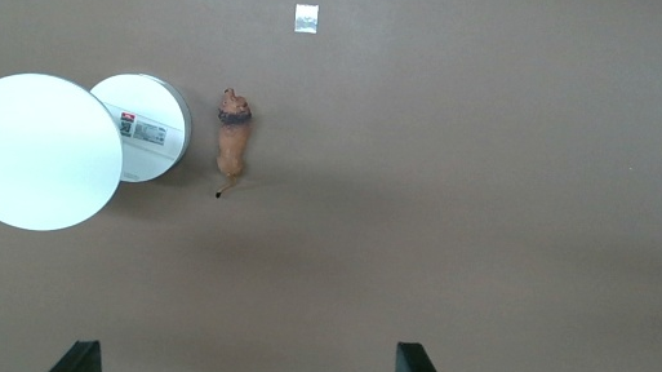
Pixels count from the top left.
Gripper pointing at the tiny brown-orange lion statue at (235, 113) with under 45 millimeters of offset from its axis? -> no
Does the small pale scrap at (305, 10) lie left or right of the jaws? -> right
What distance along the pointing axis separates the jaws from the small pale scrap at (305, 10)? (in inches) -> 15.8 inches
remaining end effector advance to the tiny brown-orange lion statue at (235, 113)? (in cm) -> 34.3 centimeters
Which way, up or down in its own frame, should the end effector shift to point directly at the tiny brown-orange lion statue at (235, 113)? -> up
